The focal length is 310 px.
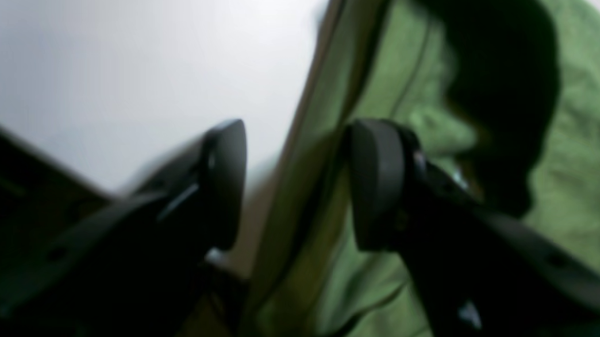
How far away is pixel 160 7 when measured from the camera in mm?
99

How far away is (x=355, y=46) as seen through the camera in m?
0.12

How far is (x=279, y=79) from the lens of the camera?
0.12 m

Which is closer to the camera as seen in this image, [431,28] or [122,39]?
[122,39]

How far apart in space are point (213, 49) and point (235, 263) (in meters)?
0.08

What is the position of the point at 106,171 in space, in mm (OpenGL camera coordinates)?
(-62, -1, -100)

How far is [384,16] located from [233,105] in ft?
0.23

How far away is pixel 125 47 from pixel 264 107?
0.162 feet

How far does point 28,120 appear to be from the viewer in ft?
0.29

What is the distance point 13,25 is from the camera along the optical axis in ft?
0.28

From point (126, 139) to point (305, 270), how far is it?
7.7cm

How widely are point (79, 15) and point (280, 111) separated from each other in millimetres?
70

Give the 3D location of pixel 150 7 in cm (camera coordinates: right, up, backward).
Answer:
(-4.8, 5.2, -9.8)

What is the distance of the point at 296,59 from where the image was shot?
122mm

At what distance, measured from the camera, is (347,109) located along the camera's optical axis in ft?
0.39

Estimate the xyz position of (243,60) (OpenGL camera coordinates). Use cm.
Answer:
(-2.1, 4.0, -11.4)

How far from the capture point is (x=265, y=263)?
0.12 metres

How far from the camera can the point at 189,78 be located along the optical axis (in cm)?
10.7

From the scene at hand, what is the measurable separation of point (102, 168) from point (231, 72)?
0.05m
